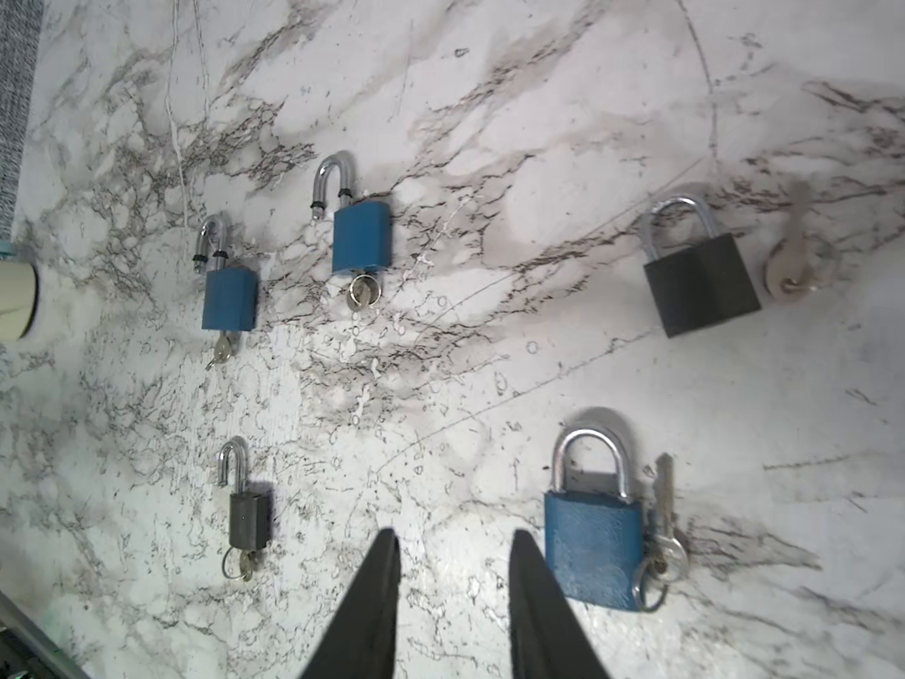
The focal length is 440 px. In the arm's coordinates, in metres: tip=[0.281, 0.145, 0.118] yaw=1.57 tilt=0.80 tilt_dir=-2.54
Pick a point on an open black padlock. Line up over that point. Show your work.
Open black padlock: pixel (250, 518)
Going straight down, the gripper lands at: (578, 471)
Offset right in the picture ≈ -0.197 m
Offset up in the picture ≈ -0.041 m
Picture right, in the arm's axes = (cos(yaw), sin(yaw)) = (cos(1.57), sin(1.57)) = (0.001, 1.000)
Picture up, in the arm's axes = (-sin(yaw), cos(yaw)) = (-1.000, 0.001)
Move = offset right × picture right + offset up × picture up = -0.197 × (0.001, 1.000) + (-0.041) × (-1.000, 0.001) = (0.041, -0.197) m
New position = tip + move = (0.281, 0.145) + (0.041, -0.197) = (0.322, -0.052) m
Distance to move = √(0.041² + (-0.197)²) = 0.201 m
Lined up before moving (within 0.02 m)? 0.201 ≥ 0.02, so no
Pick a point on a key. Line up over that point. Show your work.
Key: pixel (244, 564)
Going straight down, the gripper lands at: (578, 471)
Offset right in the picture ≈ -0.208 m
Offset up in the picture ≈ -0.069 m
Picture right, in the arm's axes = (cos(yaw), sin(yaw)) = (cos(1.57), sin(1.57)) = (0.001, 1.000)
Picture up, in the arm's axes = (-sin(yaw), cos(yaw)) = (-1.000, 0.001)
Move = offset right × picture right + offset up × picture up = -0.208 × (0.001, 1.000) + (-0.069) × (-1.000, 0.001) = (0.069, -0.208) m
New position = tip + move = (0.281, 0.145) + (0.069, -0.208) = (0.350, -0.063) m
Distance to move = √(0.069² + (-0.208)²) = 0.219 m
Lined up before moving (within 0.02 m)? 0.219 ≥ 0.02, so no
